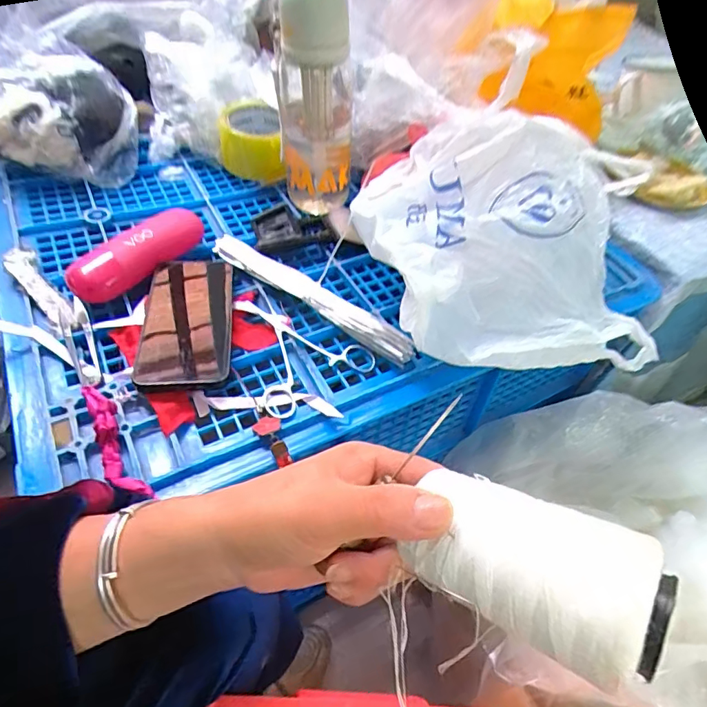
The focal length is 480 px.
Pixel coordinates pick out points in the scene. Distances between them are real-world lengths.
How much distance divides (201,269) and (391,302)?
202 millimetres

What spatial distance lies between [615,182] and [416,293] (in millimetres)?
292

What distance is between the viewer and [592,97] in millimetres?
606

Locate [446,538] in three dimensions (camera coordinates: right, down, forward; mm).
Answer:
(39, 76, 199)

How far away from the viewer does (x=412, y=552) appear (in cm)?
20.8

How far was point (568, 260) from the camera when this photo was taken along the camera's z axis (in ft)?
1.389

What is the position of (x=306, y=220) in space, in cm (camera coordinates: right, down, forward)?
(-5.7, -16.2, 58.9)

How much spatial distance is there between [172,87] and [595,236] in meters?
0.529

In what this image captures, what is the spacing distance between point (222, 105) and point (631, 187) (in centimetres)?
50.5

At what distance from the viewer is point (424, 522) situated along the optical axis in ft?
0.646

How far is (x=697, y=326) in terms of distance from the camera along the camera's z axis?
2.206 ft

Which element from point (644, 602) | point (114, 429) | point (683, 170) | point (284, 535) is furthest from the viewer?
point (683, 170)

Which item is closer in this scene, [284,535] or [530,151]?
[284,535]

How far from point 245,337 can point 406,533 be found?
1.004 feet

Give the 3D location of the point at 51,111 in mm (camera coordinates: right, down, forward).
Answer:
(-361, -288, 576)

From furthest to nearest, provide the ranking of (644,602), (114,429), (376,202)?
(376,202) > (114,429) > (644,602)

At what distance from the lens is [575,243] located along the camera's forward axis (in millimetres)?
419

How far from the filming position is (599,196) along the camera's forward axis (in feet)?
1.416

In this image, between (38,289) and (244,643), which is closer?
(244,643)

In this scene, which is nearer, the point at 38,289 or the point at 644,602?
the point at 644,602

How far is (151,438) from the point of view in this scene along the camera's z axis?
1.279 feet

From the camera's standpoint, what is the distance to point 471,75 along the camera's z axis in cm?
53.6

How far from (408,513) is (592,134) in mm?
668
